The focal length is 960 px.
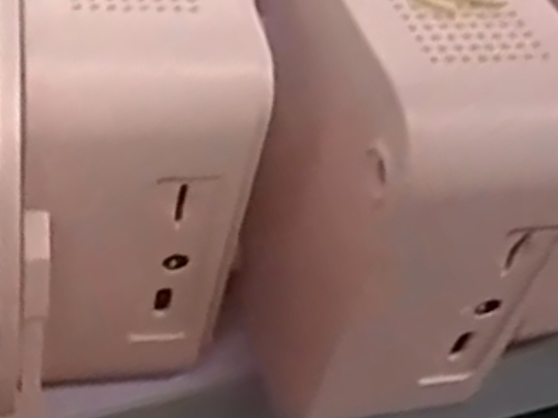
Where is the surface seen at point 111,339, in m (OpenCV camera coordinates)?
(-0.036, 0.028, 0.205)

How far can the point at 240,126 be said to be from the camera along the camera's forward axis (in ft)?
0.553

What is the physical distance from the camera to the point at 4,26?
0.495ft

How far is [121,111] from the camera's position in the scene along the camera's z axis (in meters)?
0.163

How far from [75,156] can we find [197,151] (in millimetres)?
22

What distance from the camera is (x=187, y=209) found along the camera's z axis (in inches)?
7.21

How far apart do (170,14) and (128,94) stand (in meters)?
0.017

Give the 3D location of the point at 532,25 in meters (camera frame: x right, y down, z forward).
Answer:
(0.044, -0.033, 0.181)

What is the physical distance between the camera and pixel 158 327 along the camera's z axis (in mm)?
206

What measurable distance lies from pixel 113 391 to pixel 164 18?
0.101 metres

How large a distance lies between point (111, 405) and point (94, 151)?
0.085m

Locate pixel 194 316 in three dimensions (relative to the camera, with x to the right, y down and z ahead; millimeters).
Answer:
(-18, 23, 207)

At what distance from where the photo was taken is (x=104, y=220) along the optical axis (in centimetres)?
17.7

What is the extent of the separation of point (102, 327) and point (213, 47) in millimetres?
70

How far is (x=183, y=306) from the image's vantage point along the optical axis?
20.4 centimetres

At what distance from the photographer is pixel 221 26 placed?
0.549 feet

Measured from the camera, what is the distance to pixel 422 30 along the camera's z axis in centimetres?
17.5

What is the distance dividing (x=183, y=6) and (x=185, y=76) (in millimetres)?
15
